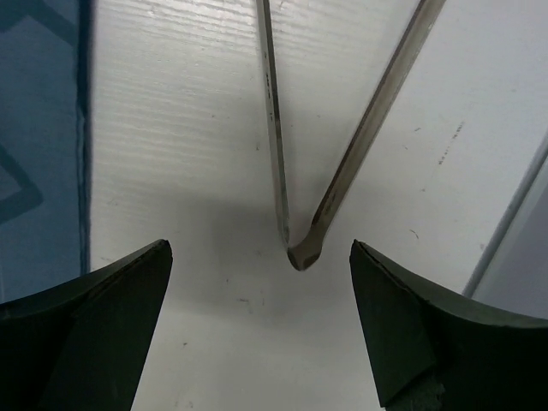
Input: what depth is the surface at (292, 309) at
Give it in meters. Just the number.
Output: 0.226
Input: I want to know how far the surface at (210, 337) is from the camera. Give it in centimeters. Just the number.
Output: 23.0
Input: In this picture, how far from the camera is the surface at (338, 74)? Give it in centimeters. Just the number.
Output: 16.7
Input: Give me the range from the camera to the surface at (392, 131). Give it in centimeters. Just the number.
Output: 18.1
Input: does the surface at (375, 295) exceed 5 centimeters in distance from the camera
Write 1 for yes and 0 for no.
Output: 1
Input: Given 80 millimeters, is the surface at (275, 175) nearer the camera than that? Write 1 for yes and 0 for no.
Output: 0
